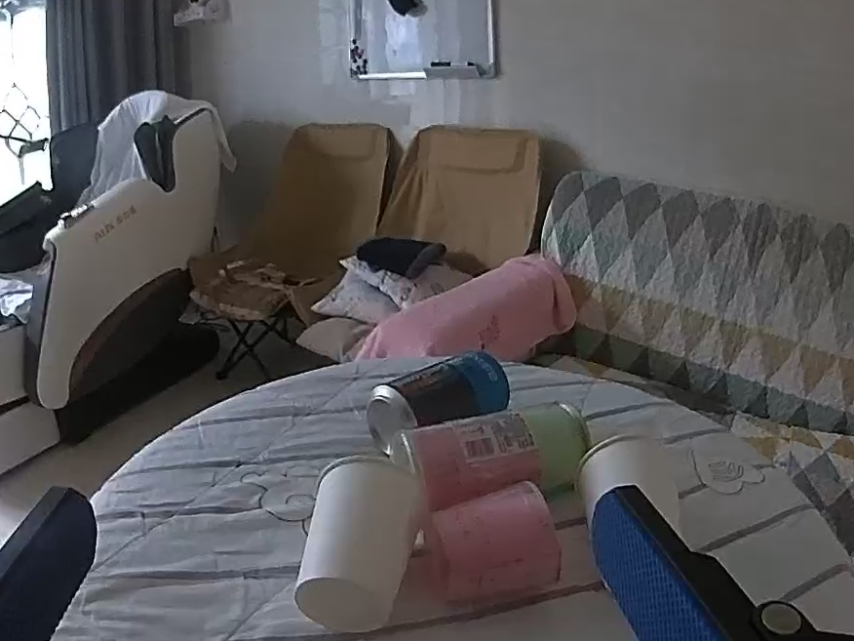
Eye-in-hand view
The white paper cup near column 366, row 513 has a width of 56 mm.
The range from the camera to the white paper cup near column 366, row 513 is 314 mm.
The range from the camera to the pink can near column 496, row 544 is 296 mm.
